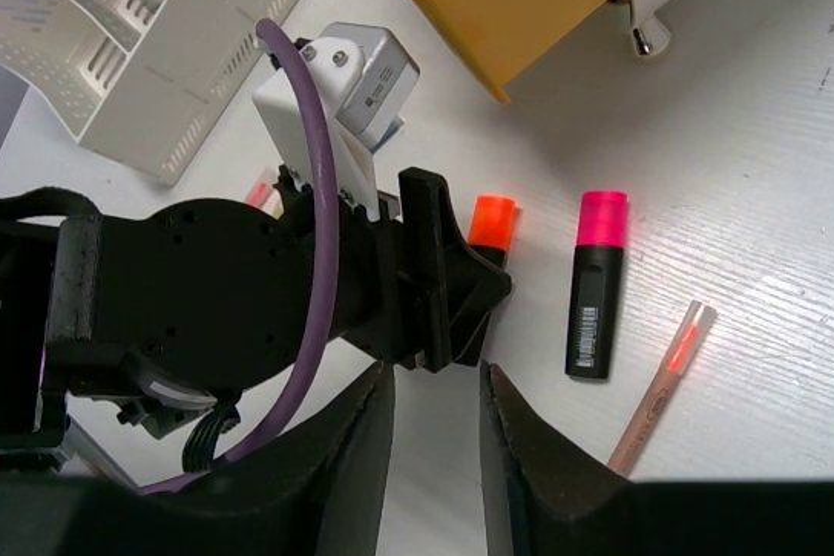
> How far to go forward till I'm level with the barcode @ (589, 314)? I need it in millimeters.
about 124 mm
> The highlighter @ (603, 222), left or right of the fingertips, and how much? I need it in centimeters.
8.3 cm right
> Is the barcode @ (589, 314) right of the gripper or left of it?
right
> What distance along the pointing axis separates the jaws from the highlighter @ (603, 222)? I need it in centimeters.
about 16.6 cm
